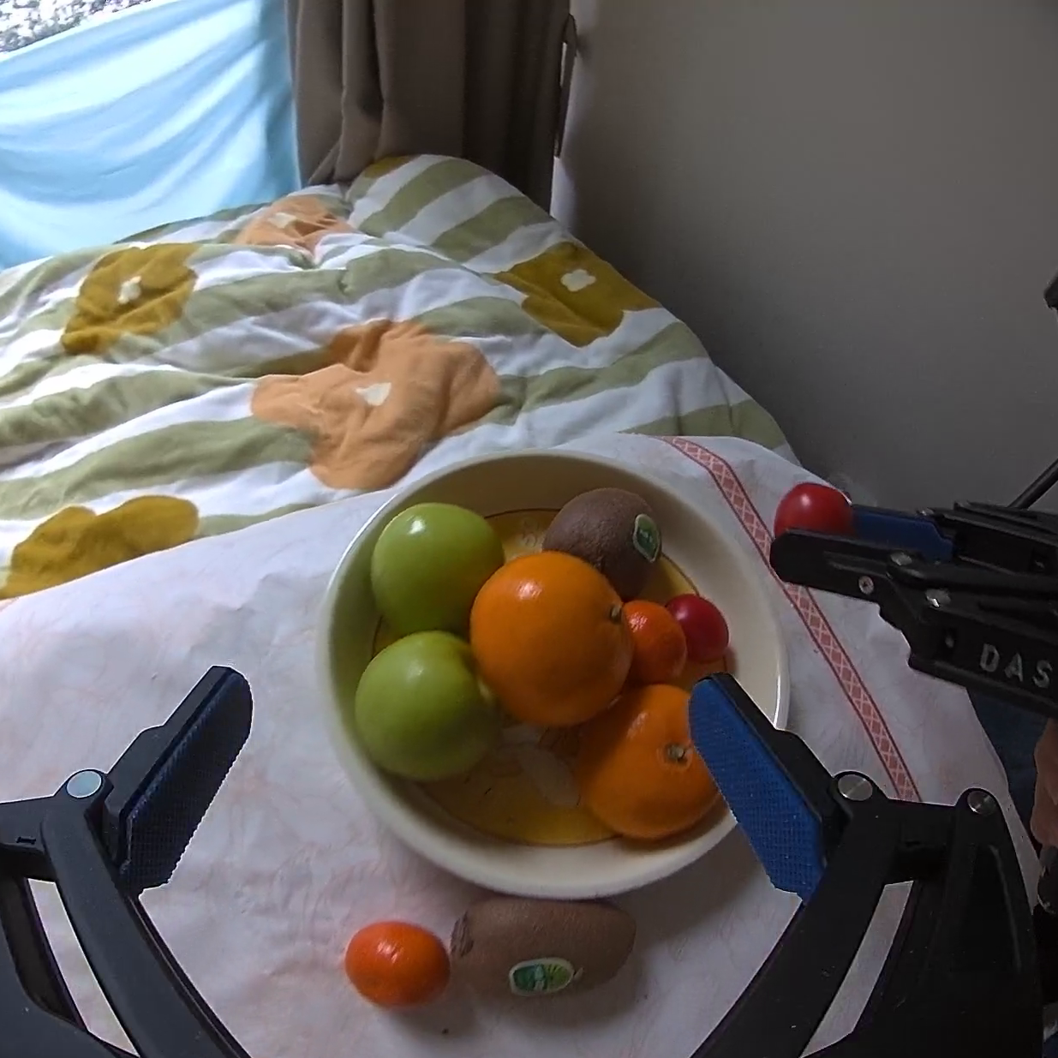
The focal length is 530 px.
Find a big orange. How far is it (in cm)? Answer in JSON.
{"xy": [548, 632], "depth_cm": 16.0}
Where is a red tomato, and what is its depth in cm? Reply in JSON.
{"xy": [705, 628], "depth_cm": 21.0}
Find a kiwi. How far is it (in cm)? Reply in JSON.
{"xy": [510, 945], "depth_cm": 12.9}
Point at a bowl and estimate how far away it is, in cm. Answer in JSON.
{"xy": [505, 481], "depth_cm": 25.6}
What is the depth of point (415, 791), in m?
0.179
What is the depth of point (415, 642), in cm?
17.5
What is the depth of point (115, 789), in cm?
6.3
